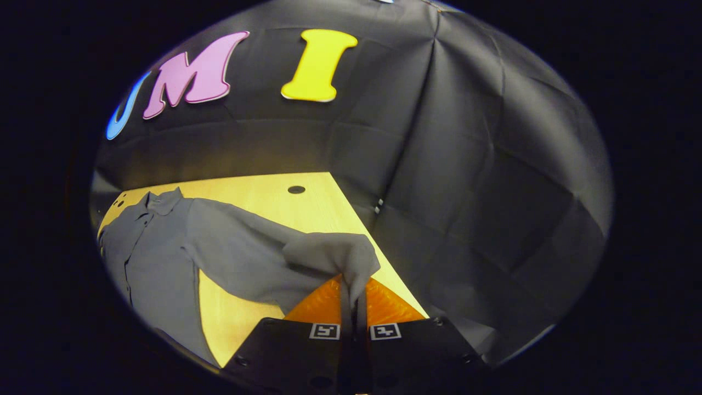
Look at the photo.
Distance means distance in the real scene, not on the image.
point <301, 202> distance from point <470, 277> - 610 millimetres
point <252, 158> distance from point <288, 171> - 143 millimetres
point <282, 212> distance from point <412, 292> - 622 millimetres
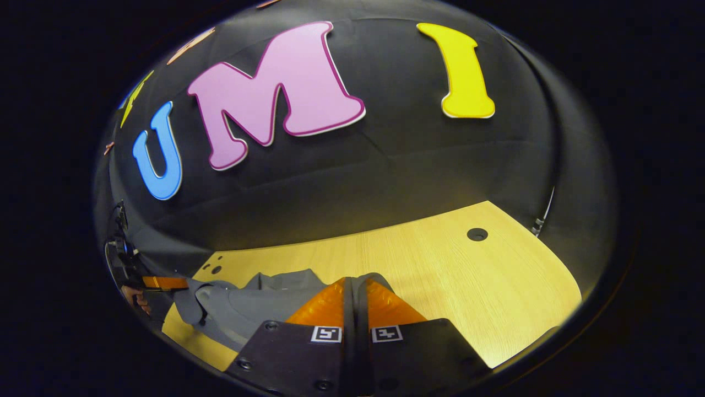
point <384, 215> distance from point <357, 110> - 288 millimetres
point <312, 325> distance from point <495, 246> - 404 millimetres
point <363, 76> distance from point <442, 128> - 196 millimetres
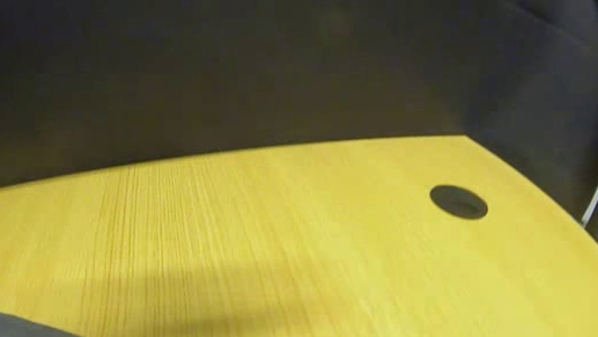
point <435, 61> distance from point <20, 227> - 431 millimetres
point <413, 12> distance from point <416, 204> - 198 millimetres
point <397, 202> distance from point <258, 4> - 200 millimetres
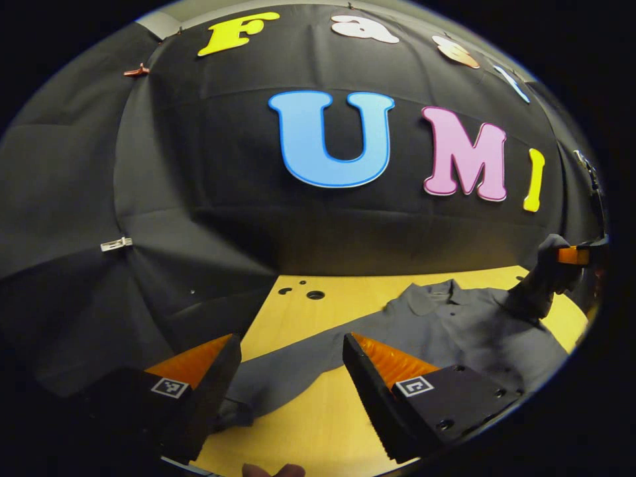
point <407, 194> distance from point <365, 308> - 376 millimetres
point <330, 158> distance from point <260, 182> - 205 millimetres
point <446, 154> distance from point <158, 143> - 863 millimetres
